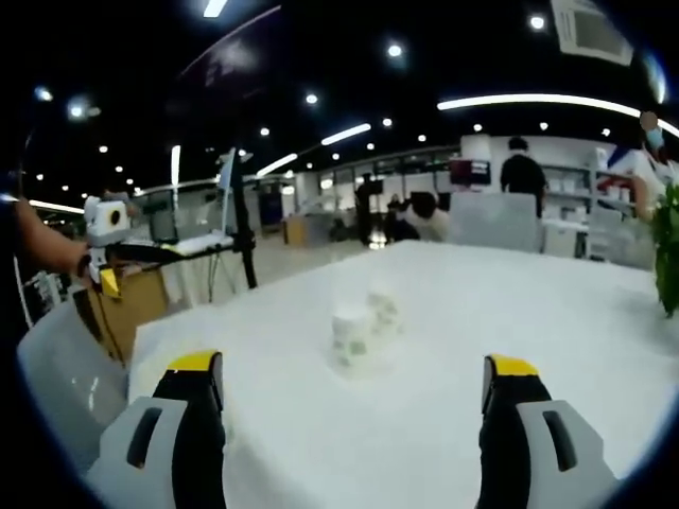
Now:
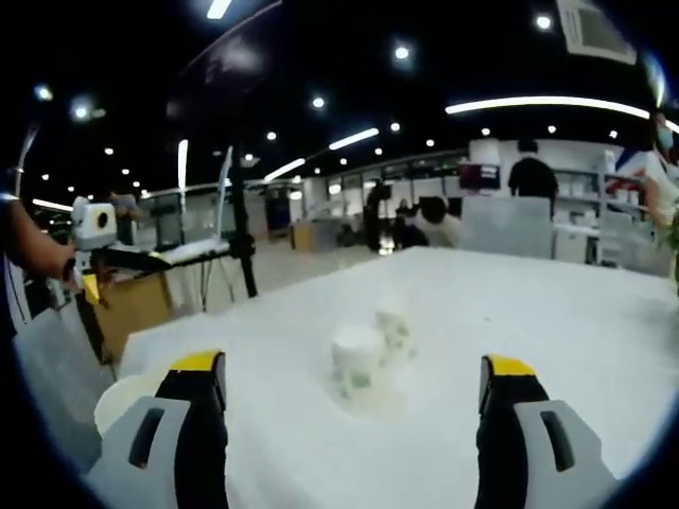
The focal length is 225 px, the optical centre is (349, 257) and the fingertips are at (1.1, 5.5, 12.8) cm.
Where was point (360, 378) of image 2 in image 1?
[356, 363]
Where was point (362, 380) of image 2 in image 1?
[358, 365]
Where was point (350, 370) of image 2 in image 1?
[347, 357]
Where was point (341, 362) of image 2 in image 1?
[337, 349]
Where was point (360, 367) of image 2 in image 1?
[356, 354]
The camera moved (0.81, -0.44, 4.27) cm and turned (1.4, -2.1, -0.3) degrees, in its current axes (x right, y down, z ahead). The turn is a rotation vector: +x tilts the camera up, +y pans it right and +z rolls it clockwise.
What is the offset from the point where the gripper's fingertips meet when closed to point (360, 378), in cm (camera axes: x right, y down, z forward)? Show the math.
Match in image 1: (356, 363)
Lens distortion: too large to triangulate
Estimated depth ≈ 19.2 cm
Right of the camera ≈ 1.0 cm
Down from the camera ≈ 11.5 cm
From the fingertips = (right, down, depth) - fingertips = (1.0, 11.5, 19.2) - (1.1, 5.5, 12.8) = (-0.1, 6.0, 6.4) cm
If I closed now, would that point be between the fingertips? no
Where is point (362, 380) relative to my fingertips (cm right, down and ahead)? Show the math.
Match in image 1: (358, 365)
Lens distortion: too large to triangulate
Estimated depth ≈ 19.2 cm
Right of the camera ≈ 1.2 cm
Down from the camera ≈ 11.7 cm
From the fingertips = (right, down, depth) - fingertips = (1.2, 11.7, 19.2) - (1.1, 5.5, 12.8) = (0.1, 6.2, 6.4) cm
If I closed now, would that point be between the fingertips? no
